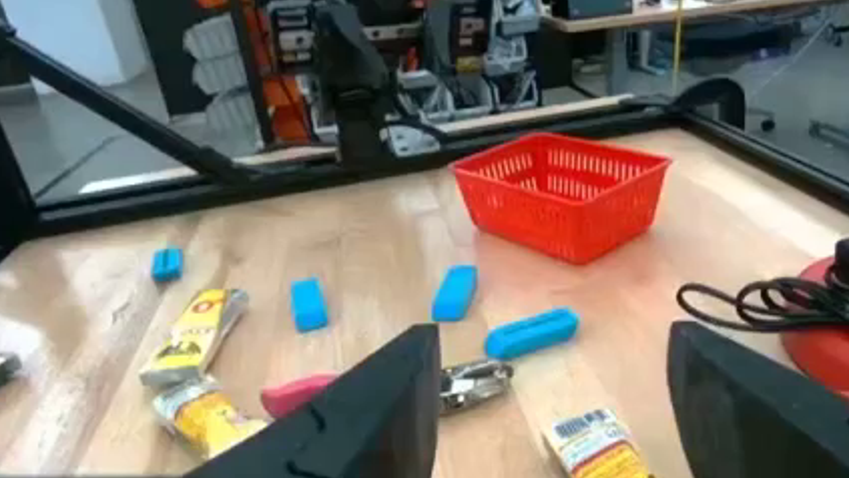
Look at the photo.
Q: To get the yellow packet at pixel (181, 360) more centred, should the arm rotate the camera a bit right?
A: no
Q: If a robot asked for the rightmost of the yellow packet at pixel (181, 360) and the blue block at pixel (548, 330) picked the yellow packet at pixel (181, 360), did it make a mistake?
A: yes
